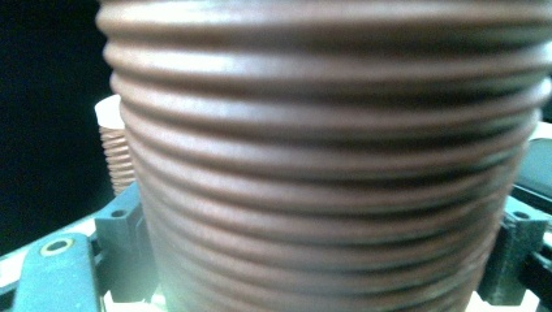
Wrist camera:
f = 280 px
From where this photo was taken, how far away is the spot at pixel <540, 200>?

78.1 cm

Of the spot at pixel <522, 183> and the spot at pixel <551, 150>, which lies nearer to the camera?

The spot at pixel <522, 183>

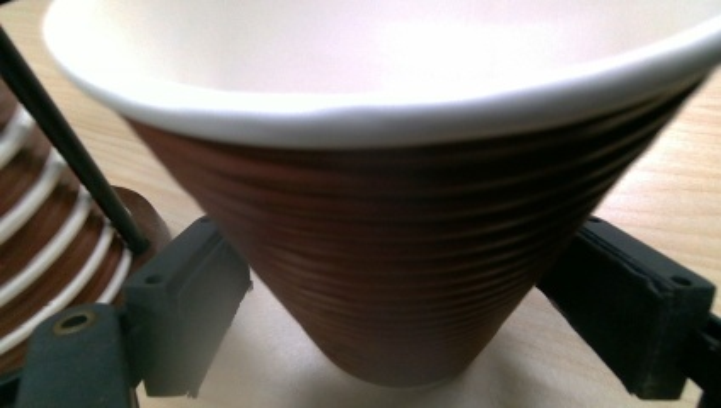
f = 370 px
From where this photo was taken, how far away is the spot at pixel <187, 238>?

7.6 cm

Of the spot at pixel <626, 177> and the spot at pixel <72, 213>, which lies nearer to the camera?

The spot at pixel <72, 213>

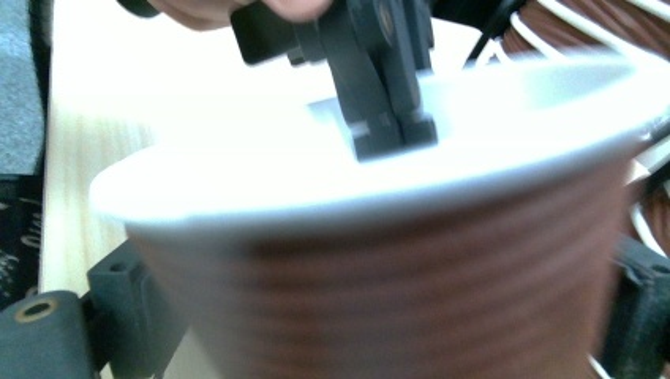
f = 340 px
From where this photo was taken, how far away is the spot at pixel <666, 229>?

12.4 cm

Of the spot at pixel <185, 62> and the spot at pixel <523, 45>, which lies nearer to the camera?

The spot at pixel <523, 45>

